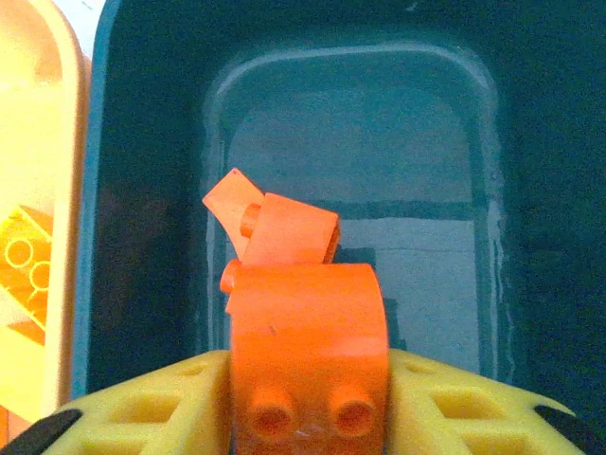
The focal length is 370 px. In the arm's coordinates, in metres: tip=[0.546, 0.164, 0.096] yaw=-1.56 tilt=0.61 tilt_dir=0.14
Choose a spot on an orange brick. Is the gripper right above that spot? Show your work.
Orange brick: pixel (307, 327)
Going straight down, the gripper lands at: (304, 369)
Offset right in the image ≈ 0.002 m
Offset up in the image ≈ 0.012 m
Image right, in the arm's axes = (cos(yaw), sin(yaw)) = (cos(-1.56), sin(-1.56)) = (0.011, -1.000)
Image up, in the arm's axes = (-sin(yaw), cos(yaw)) = (1.000, 0.011)
Move = offset right × image right + offset up × image up = 0.002 × (0.011, -1.000) + 0.012 × (1.000, 0.011) = (0.012, -0.002) m
Goal = tip + move = (0.546, 0.164) + (0.012, -0.002) = (0.558, 0.162) m
Distance to move = √(0.012² + (-0.002)²) = 0.012 m
Lined up (within 0.02 m)? 0.012 < 0.02, so yes
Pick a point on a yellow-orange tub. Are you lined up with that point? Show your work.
Yellow-orange tub: pixel (47, 143)
Going straight down, the gripper lands at: (304, 369)
Offset right in the image ≈ -0.140 m
Offset up in the image ≈ 0.096 m
Image right, in the arm's axes = (cos(yaw), sin(yaw)) = (cos(-1.56), sin(-1.56)) = (0.011, -1.000)
Image up, in the arm's axes = (-sin(yaw), cos(yaw)) = (1.000, 0.011)
Move = offset right × image right + offset up × image up = -0.140 × (0.011, -1.000) + 0.096 × (1.000, 0.011) = (0.094, 0.141) m
Goal = tip + move = (0.546, 0.164) + (0.094, 0.141) = (0.640, 0.305) m
Distance to move = √(0.094² + 0.141²) = 0.169 m
Lined up (within 0.02 m)? 0.169 ≥ 0.02, so no
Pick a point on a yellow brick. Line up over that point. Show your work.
Yellow brick: pixel (29, 257)
Going straight down, the gripper lands at: (304, 369)
Offset right in the image ≈ -0.127 m
Offset up in the image ≈ 0.034 m
Image right, in the arm's axes = (cos(yaw), sin(yaw)) = (cos(-1.56), sin(-1.56)) = (0.011, -1.000)
Image up, in the arm's axes = (-sin(yaw), cos(yaw)) = (1.000, 0.011)
Move = offset right × image right + offset up × image up = -0.127 × (0.011, -1.000) + 0.034 × (1.000, 0.011) = (0.033, 0.127) m
Goal = tip + move = (0.546, 0.164) + (0.033, 0.127) = (0.579, 0.291) m
Distance to move = √(0.033² + 0.127²) = 0.131 m
Lined up before the move (within 0.02 m)? 0.131 ≥ 0.02, so no
